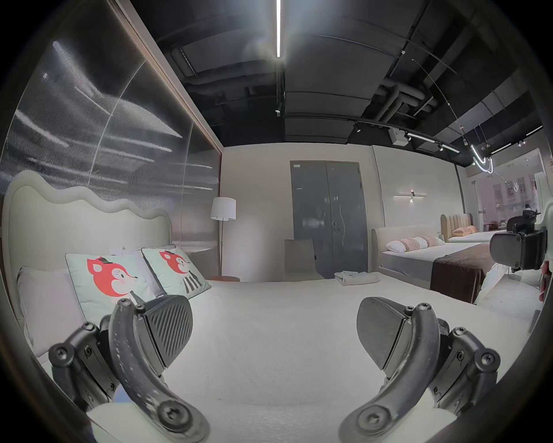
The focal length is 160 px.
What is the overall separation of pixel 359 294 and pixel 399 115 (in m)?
4.508

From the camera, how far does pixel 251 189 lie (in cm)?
300.2

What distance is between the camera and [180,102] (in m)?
1.489

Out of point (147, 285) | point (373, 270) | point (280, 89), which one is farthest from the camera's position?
point (373, 270)

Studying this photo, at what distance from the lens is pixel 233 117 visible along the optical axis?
126.17 inches

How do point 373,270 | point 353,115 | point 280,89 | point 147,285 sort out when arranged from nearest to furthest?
point 147,285, point 280,89, point 353,115, point 373,270

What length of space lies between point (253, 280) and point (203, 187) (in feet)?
5.870

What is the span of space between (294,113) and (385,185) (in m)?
2.356

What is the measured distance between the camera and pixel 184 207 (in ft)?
5.939

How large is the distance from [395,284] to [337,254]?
6.639ft

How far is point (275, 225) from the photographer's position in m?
2.921

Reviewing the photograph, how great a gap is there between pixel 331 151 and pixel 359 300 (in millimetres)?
3062

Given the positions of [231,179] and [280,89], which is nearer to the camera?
[280,89]

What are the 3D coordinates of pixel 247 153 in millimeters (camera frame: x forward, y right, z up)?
(3091, -595, 1362)

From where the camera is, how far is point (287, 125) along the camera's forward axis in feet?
8.543

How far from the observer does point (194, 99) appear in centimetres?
250.7

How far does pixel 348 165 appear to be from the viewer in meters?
3.043

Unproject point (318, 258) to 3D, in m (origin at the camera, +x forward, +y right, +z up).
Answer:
(2.869, 0.762, -0.674)

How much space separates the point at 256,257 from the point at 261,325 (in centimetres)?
226.1

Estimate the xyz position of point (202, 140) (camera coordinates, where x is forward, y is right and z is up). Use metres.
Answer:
(2.266, -1.196, 1.304)

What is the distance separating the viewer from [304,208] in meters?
2.962

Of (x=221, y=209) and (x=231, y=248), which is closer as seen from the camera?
(x=221, y=209)

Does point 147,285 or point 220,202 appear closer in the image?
point 147,285
